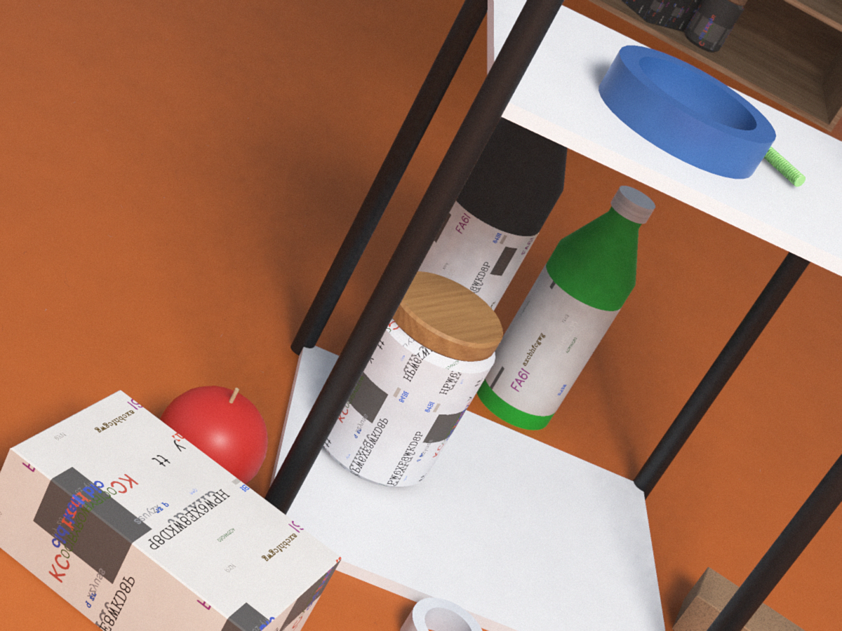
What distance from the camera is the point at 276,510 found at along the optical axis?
0.806 m

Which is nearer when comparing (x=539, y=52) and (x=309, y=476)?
(x=539, y=52)

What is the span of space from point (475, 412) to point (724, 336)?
435 mm

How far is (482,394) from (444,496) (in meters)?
0.161

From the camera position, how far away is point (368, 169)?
1396 mm

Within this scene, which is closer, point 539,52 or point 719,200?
point 719,200

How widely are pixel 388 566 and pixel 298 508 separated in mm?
67

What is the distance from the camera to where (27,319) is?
3.123 ft

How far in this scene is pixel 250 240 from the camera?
1175mm

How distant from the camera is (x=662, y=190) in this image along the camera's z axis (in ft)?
2.471

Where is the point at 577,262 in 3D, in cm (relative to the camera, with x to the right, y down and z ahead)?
(11.5, -3.9, 106.2)

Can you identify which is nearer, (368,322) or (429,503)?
(368,322)

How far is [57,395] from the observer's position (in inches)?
35.49

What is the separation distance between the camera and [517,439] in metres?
1.091

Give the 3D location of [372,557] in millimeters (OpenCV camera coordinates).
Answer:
(-30, 150, 896)

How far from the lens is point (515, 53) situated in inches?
28.05

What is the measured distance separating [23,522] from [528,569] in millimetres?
350
